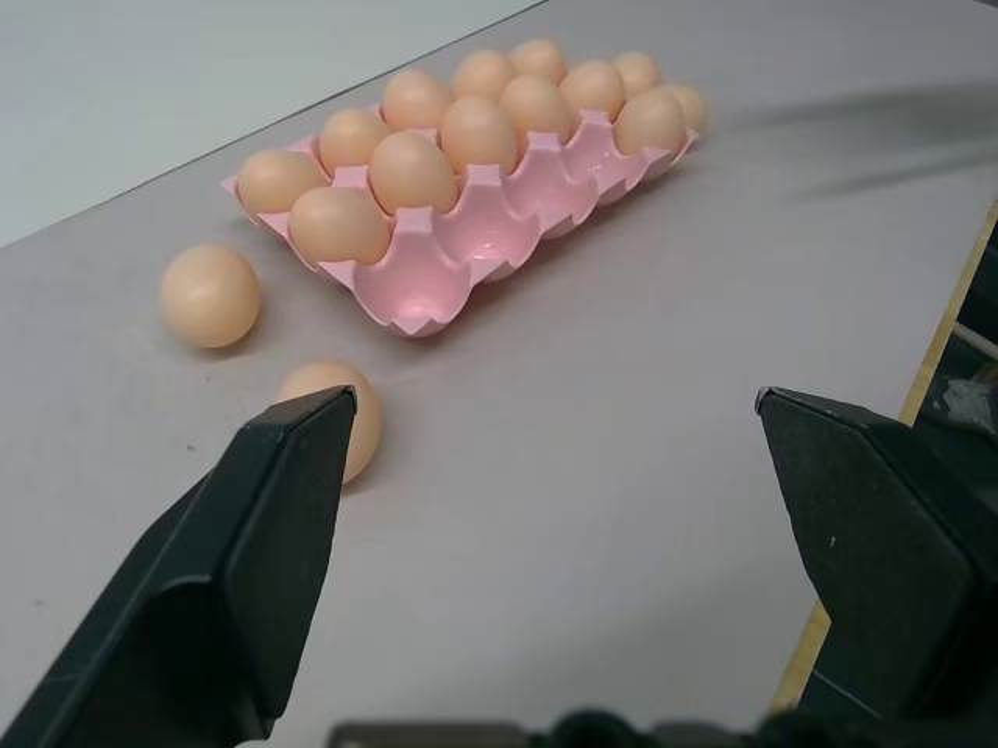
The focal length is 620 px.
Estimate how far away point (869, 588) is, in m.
0.07
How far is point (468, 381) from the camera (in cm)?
25.6
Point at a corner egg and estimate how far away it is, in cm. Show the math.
Location: (410, 172)
Endpoints: (370, 172), (452, 172)
Size in the image = 452 - 370 = 82 px
Physical size ~ 3.8 cm
Distance from the camera = focal length * physical size / size in the image = 620 * 3.8 / 82 = 28.7 cm
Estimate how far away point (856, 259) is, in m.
0.32
